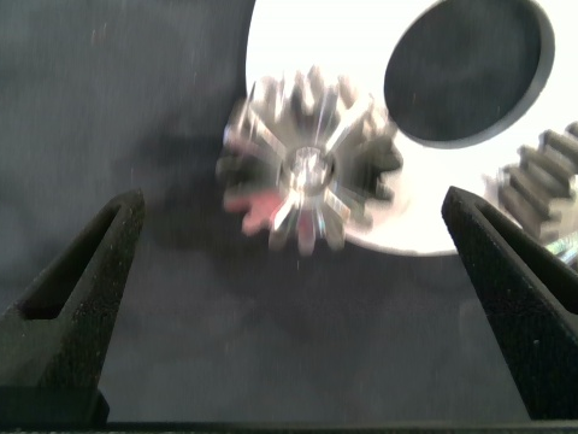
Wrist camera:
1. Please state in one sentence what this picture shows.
The picture shows a blurred view past two black gripper fingers of a silver gear and a white piece with a round hole on a dark surface.
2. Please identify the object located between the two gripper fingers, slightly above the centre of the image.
It is a shiny, silver-coloured metal gear.
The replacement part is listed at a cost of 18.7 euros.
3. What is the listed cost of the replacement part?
18.7 euros
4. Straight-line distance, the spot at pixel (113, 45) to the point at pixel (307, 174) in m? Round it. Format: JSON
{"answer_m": 0.08}
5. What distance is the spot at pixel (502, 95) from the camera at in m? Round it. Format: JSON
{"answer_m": 0.14}
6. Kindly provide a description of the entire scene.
A shiny metal gear lies between two black gripper fingers, overlapping a white, flat piece with a large round opening. Another toothed metal part is partly visible at the right edge. The surface beneath is dark grey, and the image is somewhat blurred.
